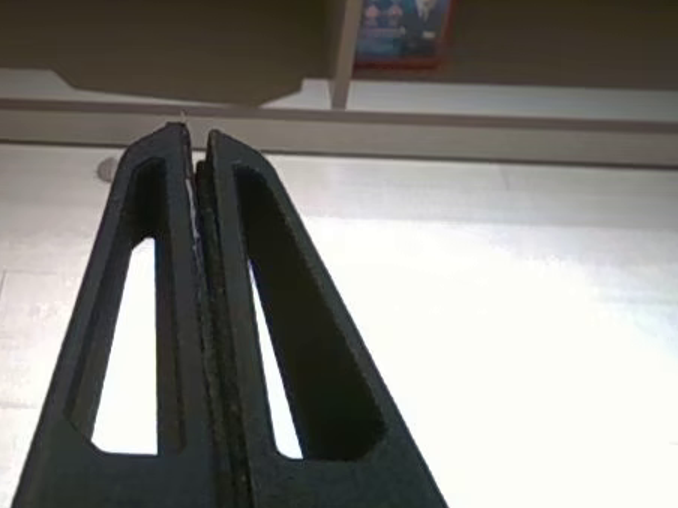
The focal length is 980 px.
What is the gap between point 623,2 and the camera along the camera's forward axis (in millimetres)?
1548

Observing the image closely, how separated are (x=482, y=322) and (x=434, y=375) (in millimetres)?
100

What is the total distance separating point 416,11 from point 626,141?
311 millimetres

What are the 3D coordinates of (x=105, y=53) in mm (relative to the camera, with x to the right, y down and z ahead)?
(-320, -280, 1297)

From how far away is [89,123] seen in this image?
4.019 ft

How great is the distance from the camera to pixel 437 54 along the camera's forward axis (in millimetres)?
1340

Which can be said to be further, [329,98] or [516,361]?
[329,98]

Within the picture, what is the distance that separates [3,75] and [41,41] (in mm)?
98

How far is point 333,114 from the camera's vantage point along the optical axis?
4.147ft

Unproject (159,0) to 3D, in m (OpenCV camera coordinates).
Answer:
(-0.265, -0.381, 1.413)

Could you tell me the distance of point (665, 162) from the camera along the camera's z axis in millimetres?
1361

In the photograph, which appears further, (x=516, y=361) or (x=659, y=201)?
(x=659, y=201)

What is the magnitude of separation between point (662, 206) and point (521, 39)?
1.010ft

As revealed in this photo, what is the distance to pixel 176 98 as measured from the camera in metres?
1.241

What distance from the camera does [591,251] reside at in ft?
4.019

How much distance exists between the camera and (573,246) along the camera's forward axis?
123.0 cm

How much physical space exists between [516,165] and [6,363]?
71.2cm

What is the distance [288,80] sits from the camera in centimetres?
130.2

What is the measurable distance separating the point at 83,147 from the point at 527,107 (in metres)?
0.574

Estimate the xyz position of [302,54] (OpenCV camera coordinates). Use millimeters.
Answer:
(-53, -278, 1355)
